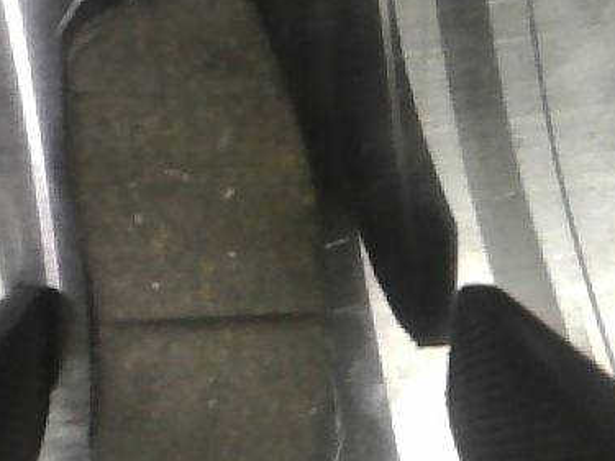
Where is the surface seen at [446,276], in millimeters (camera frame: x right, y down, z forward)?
(23, 7, 135)

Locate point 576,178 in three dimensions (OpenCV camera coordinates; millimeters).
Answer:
(44, -9, 136)

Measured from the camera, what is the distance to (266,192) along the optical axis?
0.117 metres

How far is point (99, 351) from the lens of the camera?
0.397 feet

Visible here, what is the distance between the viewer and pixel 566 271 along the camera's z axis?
0.460ft

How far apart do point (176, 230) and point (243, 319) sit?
1.7 centimetres

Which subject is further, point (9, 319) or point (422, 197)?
point (422, 197)

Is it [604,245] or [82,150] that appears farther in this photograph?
[604,245]

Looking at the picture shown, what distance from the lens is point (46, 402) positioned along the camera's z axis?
4.92 inches

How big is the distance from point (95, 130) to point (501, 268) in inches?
2.74

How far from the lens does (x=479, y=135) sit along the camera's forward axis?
0.128 m

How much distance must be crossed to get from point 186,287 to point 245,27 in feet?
0.128

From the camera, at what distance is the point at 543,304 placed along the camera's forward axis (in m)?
0.140

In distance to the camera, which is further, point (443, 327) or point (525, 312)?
point (443, 327)

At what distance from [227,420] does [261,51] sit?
2.22 inches

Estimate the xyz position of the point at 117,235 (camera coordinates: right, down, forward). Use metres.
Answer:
(-0.027, 0.001, 0.116)

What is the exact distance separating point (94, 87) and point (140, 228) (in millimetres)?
21

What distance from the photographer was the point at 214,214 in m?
0.116

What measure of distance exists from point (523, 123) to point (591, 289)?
1.27 inches

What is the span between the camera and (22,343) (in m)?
0.111

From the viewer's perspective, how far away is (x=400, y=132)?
4.94 inches
